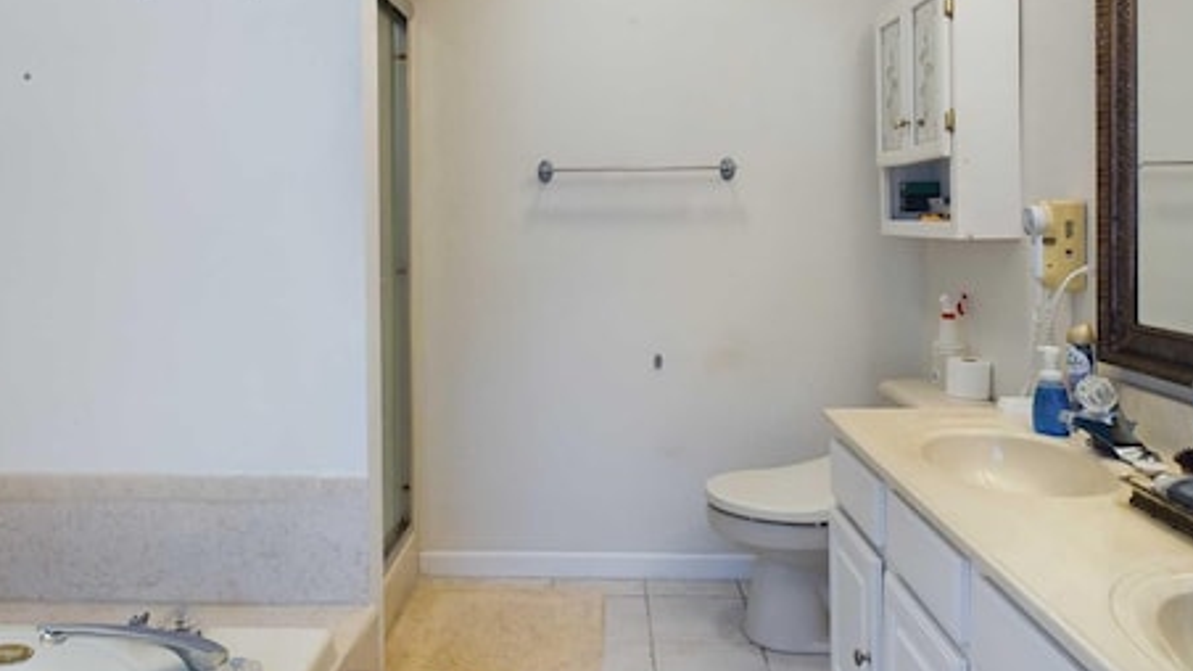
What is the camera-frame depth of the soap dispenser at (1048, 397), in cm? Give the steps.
Opposite edges: (1051, 345), (1051, 437)
Real span across the view ≈ 18.5 cm
Span in the image = 437 - 345 = 92 px
Focal length ≈ 780 px
Distance = focal length * real span / span in the image = 780 * 18.5 / 92 = 156.8 cm
